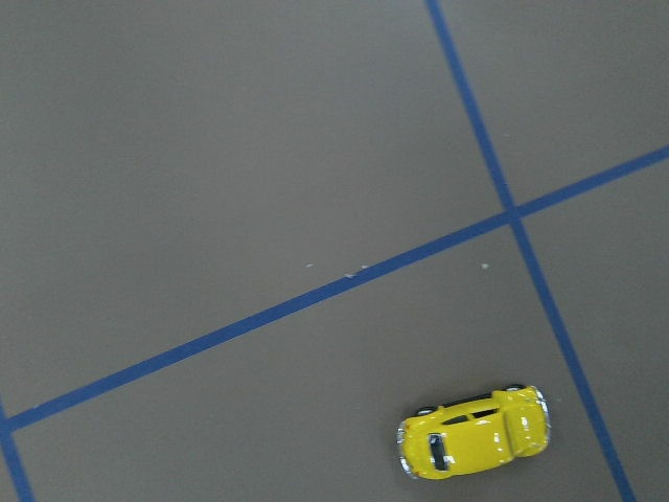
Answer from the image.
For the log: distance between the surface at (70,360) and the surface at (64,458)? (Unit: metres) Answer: About 0.068 m apart.
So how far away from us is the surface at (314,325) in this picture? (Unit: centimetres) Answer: Roughly 35.7 cm from the viewpoint.
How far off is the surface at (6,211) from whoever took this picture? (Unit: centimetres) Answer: 34.5 cm or so.
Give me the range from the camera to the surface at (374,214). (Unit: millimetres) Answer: Depth: 366 mm.
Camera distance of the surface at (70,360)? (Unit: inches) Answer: The depth is 13.5 in.
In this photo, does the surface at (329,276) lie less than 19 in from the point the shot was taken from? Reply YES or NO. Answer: YES
